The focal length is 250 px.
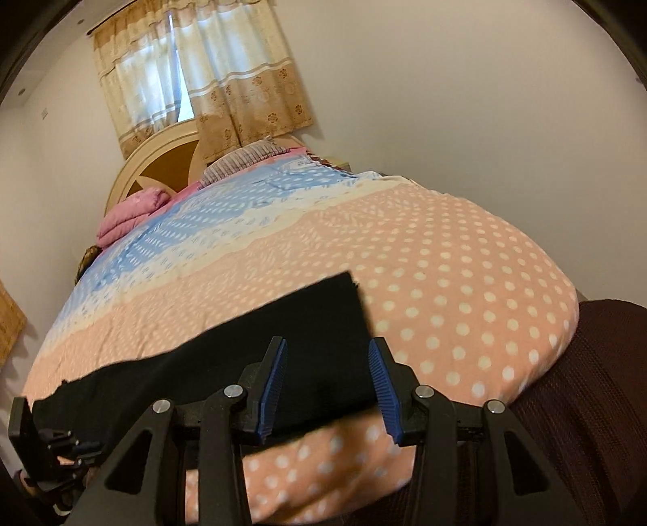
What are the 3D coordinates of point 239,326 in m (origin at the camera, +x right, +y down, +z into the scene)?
(-0.082, 0.046, 0.224)

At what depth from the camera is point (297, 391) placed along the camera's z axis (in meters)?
0.159

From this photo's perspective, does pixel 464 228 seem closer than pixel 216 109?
Yes

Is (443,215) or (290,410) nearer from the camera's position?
(290,410)

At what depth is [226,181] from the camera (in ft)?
4.048

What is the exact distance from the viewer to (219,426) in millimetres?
64

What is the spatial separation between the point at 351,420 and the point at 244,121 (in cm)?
189.8

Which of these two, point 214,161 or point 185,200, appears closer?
point 185,200

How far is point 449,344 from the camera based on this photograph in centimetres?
15.8

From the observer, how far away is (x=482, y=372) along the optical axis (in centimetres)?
13.2

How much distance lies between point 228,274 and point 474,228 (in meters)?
0.371

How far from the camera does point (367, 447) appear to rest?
0.128m

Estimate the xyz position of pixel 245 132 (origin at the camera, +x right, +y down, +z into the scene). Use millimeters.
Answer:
(-581, -1050, 1499)

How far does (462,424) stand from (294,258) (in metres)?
0.297

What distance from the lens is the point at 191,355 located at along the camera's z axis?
223 millimetres

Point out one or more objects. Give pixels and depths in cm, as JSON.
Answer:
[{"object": "bed", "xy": [465, 283], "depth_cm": 19.2}, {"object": "headboard", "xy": [162, 162], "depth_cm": 145.2}]

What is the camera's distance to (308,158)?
1.122m

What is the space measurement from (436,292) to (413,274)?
0.031 m
